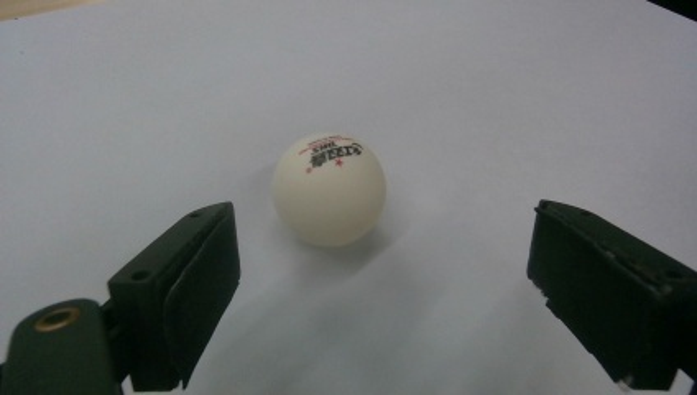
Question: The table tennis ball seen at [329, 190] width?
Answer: 3.6 centimeters

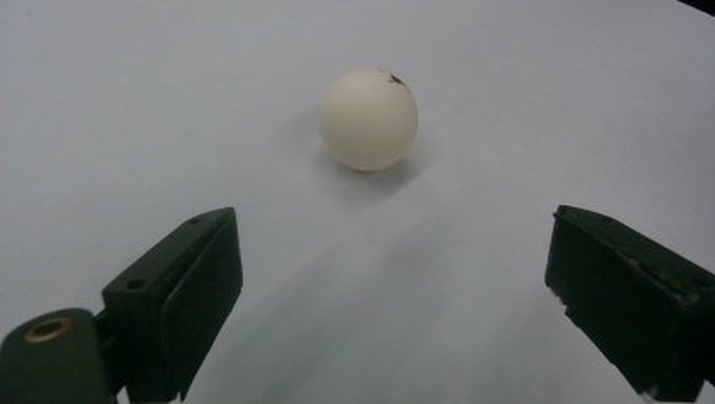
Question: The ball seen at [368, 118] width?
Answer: 3.7 centimeters

